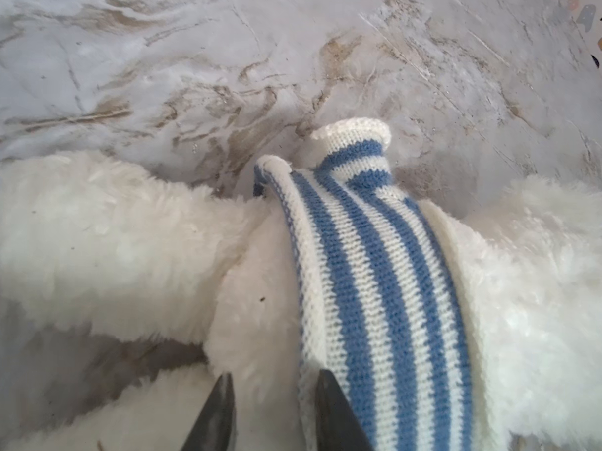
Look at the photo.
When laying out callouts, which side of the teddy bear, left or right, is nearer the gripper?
left
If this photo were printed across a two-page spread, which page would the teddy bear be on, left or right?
right
